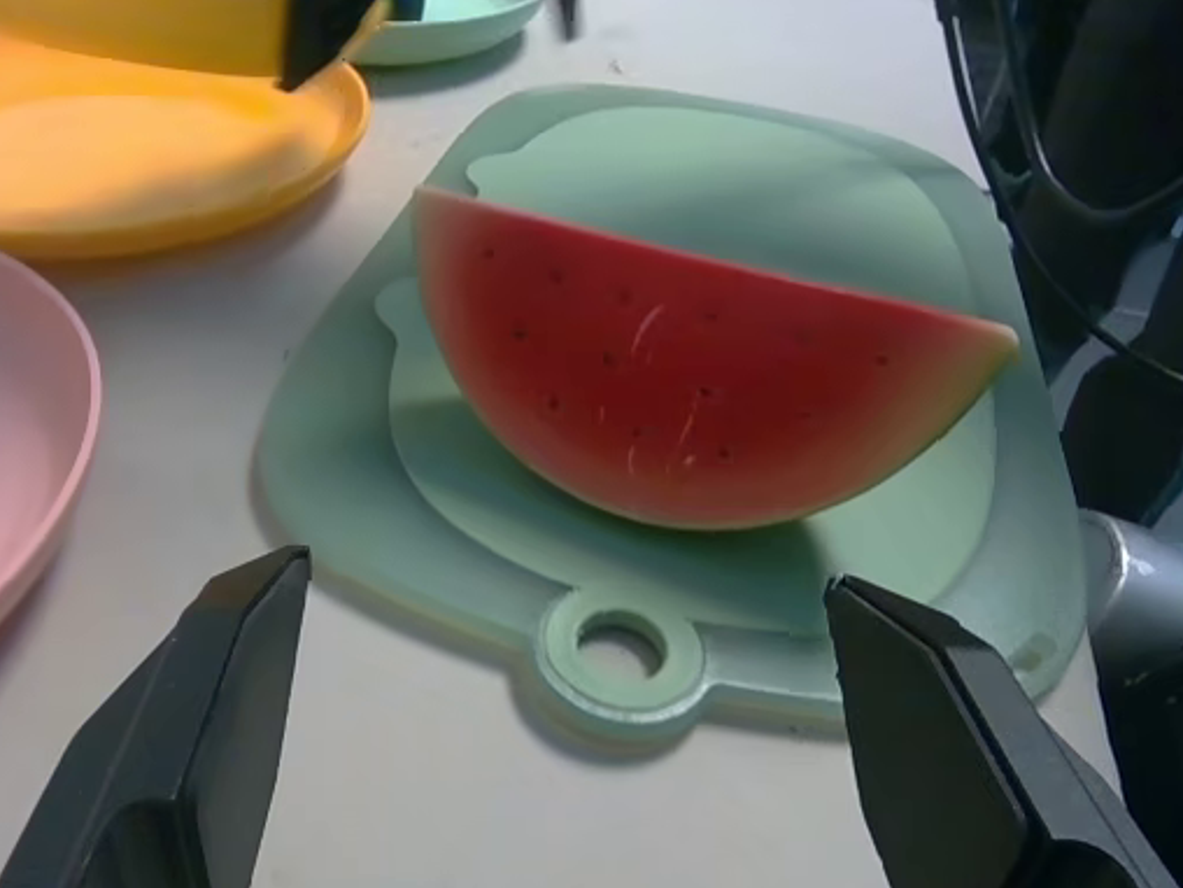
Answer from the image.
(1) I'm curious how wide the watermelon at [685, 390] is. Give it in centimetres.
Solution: Approximately 6.0 centimetres
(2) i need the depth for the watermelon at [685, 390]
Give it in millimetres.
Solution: Approximately 204 millimetres
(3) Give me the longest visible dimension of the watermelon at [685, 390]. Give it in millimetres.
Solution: Approximately 116 millimetres
